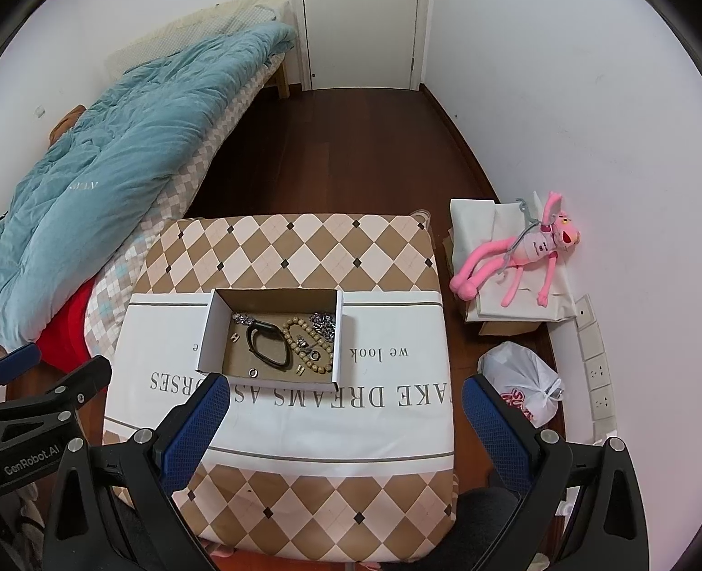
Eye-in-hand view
Q1. Which sits closer to the camera, the spot at column 244, row 515 or the spot at column 478, row 297, in this frame?
Options: the spot at column 244, row 515 | the spot at column 478, row 297
A1. the spot at column 244, row 515

Q2. Which one is more distant from the lens: the spot at column 373, row 67 or the spot at column 261, row 520?
Options: the spot at column 261, row 520 | the spot at column 373, row 67
A2. the spot at column 373, row 67

Q3. depth of the spot at column 460, row 262
Options: 792 mm | 446 mm | 251 mm | 1406 mm
A3. 792 mm

Q4. How far apart are the spot at column 373, row 67 and the spot at column 460, row 262 in real space, point to point?
Options: 1843 mm | 1014 mm
A4. 1843 mm

Q5. In this picture, how far from the camera is the spot at column 404, row 305?
Options: 798 mm | 422 mm | 223 mm | 118 mm
A5. 422 mm

Q6. Please give distance of the spot at column 478, row 297 from the spot at column 143, row 141.
Options: 942 mm | 399 mm | 613 mm | 1447 mm
A6. 942 mm

Q7. What's the depth of the spot at column 143, row 141 in this frame?
Options: 329 mm | 462 mm
A7. 462 mm

